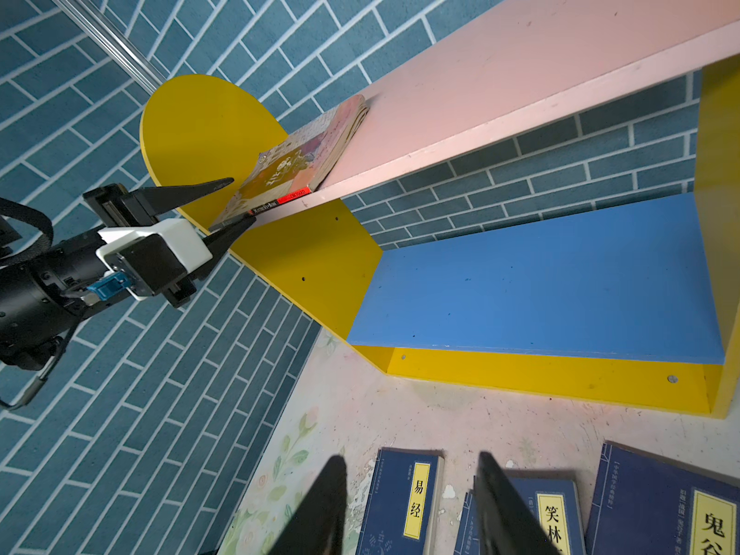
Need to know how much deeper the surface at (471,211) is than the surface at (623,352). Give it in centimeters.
Roughly 35.9 cm

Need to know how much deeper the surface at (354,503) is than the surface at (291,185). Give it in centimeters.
Roughly 22.3 cm

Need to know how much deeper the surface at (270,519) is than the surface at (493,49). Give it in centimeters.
Roughly 39.0 cm

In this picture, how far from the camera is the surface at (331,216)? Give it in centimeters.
Roughly 57.6 cm

